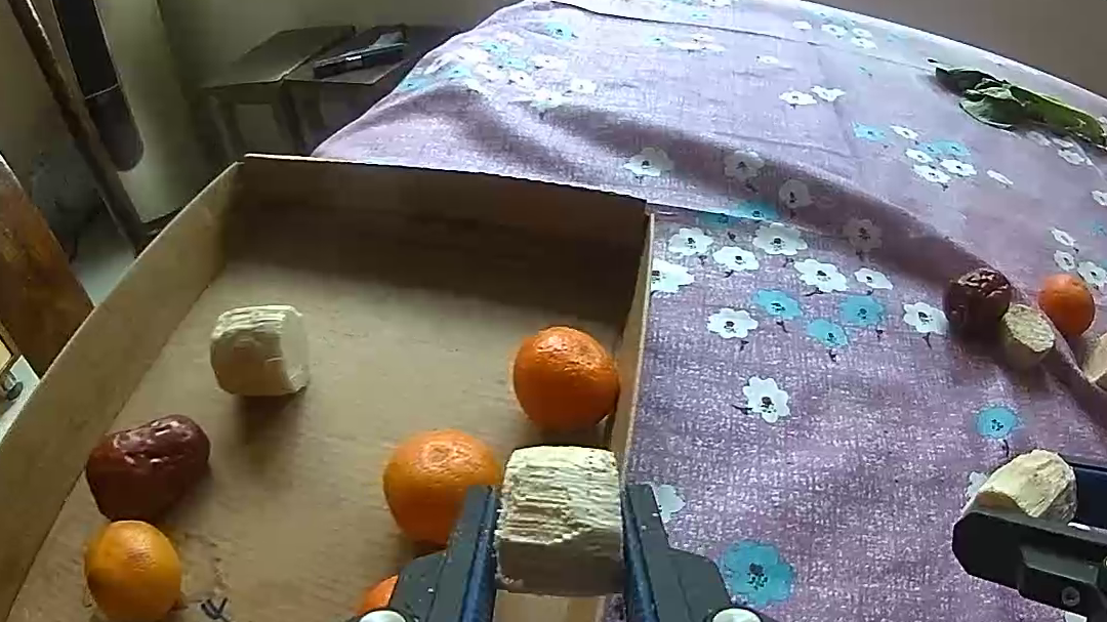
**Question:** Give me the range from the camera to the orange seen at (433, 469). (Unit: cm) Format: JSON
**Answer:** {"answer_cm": 17.4}

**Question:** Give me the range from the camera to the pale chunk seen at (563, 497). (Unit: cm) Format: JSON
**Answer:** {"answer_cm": 10.4}

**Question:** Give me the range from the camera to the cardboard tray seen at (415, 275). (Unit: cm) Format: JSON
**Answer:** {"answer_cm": 27.2}

